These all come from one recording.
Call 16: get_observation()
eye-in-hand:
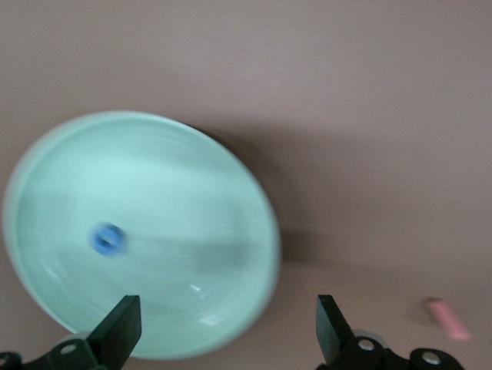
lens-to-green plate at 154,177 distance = 226 mm
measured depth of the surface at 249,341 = 273 mm
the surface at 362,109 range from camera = 215 mm
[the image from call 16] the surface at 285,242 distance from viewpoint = 245 mm
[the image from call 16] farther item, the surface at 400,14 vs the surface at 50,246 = the surface at 50,246
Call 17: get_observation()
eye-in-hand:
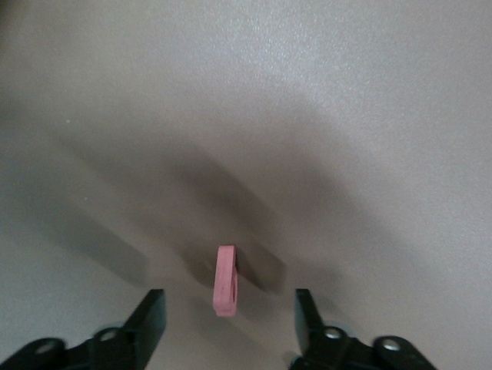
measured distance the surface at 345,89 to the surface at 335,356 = 108 mm
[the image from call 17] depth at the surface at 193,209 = 155 mm
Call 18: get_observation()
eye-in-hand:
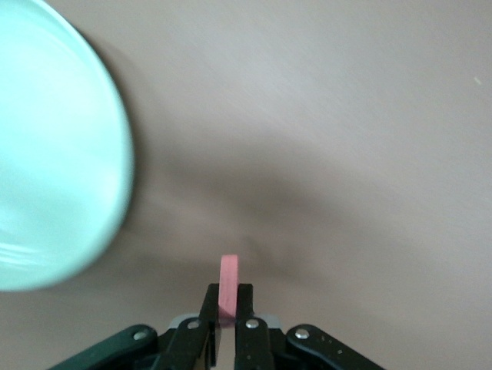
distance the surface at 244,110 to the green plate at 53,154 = 136 mm
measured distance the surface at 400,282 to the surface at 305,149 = 121 mm
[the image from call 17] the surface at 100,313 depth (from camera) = 175 mm
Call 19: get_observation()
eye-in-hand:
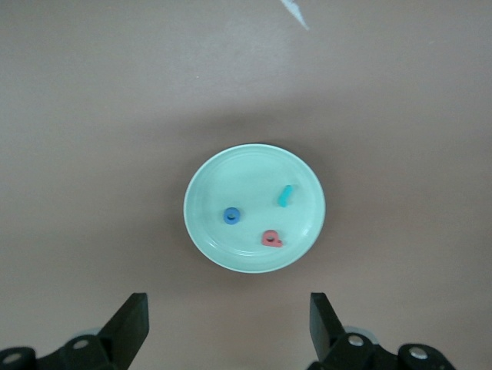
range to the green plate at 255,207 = 441 mm
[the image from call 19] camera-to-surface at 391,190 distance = 443 mm
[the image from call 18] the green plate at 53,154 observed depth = 205 mm
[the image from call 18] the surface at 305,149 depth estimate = 201 mm
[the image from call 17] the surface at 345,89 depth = 135 mm
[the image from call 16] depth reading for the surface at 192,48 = 206 mm
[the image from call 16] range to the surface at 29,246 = 226 mm
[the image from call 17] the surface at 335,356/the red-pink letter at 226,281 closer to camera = the surface at 335,356
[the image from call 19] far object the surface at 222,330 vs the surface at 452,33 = the surface at 222,330
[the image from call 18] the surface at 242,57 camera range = 191 mm
